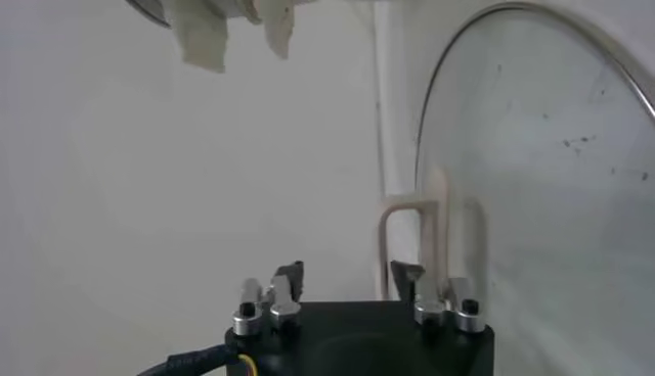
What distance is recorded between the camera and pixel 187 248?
62.3 cm

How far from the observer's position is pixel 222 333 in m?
0.653

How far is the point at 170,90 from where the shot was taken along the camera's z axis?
22.54 inches

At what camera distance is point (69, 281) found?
0.631 m

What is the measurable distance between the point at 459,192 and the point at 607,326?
0.147 metres

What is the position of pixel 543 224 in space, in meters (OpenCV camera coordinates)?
(0.106, 0.016, 0.166)

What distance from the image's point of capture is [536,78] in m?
0.161

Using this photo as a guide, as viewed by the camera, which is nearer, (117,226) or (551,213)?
(551,213)

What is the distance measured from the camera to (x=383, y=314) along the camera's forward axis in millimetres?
168

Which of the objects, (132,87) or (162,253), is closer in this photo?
(132,87)

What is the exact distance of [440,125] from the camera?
0.295 m

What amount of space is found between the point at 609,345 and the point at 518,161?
9.3cm

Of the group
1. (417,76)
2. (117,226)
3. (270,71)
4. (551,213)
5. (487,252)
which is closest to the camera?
(551,213)

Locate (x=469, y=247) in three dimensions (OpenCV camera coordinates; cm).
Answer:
(10.7, 4.4, 25.8)

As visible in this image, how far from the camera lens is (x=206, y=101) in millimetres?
577

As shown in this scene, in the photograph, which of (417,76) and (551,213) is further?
(417,76)

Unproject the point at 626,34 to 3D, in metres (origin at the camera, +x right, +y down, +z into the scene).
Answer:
(0.102, -0.054, 0.115)

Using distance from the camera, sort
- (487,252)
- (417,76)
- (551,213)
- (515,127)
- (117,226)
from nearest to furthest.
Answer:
(551,213)
(515,127)
(487,252)
(417,76)
(117,226)

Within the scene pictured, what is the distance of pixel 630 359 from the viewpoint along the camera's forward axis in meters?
0.124

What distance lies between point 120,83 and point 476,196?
0.600 metres

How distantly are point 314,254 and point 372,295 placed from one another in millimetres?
137

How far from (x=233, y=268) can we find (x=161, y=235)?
5.75 inches

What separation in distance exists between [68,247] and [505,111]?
74.5cm
